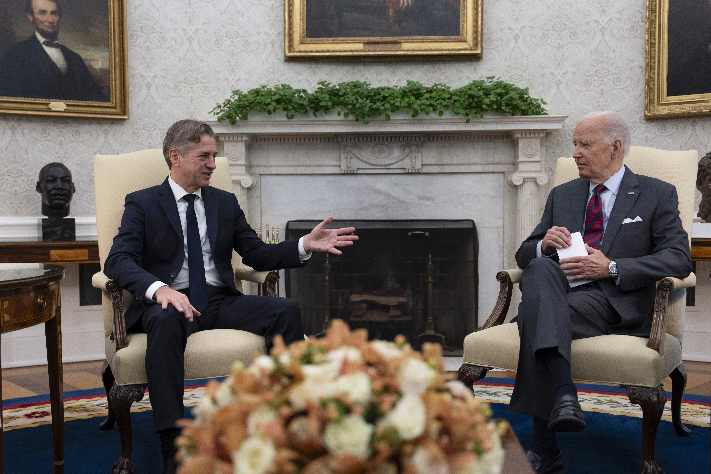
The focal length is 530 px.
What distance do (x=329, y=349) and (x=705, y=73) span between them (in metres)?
4.05

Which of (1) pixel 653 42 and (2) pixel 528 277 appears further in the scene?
(1) pixel 653 42

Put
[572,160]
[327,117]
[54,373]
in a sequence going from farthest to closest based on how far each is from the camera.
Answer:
[327,117]
[572,160]
[54,373]

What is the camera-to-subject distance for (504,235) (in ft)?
12.8

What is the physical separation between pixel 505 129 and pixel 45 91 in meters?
3.24

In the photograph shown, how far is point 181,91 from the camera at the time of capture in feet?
13.0

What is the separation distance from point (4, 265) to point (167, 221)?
2.09ft

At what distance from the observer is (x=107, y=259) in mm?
2078

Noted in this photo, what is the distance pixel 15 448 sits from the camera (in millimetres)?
2238

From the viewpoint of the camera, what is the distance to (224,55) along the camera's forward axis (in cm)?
398

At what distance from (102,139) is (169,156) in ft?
6.39

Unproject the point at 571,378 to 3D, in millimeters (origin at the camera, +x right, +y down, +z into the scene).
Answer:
(745, 487, 1822)

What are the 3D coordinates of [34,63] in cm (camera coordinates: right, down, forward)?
(-224, -121, 369)

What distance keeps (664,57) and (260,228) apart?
10.4 feet

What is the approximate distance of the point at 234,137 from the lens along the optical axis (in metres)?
3.75

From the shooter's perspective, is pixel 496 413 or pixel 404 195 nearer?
pixel 496 413

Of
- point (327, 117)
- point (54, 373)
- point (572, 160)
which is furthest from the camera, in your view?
point (327, 117)

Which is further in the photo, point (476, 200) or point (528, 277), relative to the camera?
point (476, 200)

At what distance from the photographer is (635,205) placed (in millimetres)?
2203

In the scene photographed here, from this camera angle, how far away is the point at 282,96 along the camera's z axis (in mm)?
3584

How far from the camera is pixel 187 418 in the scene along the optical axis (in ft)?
8.22

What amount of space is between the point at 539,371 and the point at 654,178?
1.06 m

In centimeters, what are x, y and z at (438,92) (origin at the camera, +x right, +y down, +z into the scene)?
(57, -98, 359)
